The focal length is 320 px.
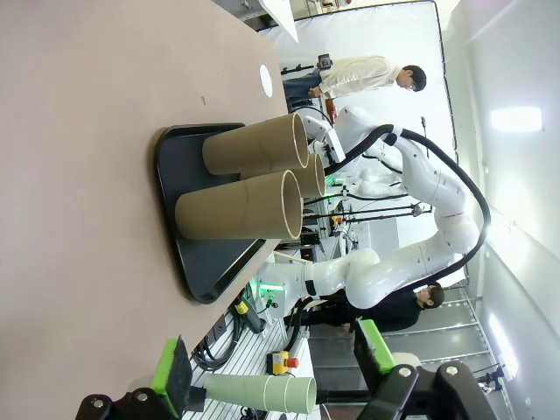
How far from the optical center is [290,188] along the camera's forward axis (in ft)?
1.36

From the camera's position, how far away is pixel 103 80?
0.29 meters

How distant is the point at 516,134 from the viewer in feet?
9.43

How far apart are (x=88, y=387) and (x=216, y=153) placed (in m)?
0.38

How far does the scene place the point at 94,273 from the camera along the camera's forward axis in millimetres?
279

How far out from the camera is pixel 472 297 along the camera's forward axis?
405.0cm

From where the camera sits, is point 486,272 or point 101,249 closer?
point 101,249

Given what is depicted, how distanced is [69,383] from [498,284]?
469.1cm

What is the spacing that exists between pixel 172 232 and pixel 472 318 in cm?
478.8

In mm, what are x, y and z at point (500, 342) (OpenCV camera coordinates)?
(3088, 1710, 3300)

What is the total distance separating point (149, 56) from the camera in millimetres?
371

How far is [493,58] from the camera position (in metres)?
2.97

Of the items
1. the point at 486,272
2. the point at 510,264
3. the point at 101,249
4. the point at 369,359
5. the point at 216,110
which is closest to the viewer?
the point at 369,359

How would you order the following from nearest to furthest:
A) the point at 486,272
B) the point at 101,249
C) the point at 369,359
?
the point at 369,359 < the point at 101,249 < the point at 486,272

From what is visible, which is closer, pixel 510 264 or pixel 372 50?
pixel 372 50

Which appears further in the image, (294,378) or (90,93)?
(294,378)

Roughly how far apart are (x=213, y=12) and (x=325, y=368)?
3.34 metres

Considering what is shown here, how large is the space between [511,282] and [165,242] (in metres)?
4.31

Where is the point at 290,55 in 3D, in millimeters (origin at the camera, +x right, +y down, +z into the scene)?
(166, -1667, 2995)

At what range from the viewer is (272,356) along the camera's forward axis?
3.368 feet

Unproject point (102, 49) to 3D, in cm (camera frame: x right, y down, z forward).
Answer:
(-19.4, -19.0, 28.8)

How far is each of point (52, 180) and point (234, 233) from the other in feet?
0.73

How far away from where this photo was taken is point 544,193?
8.181 ft
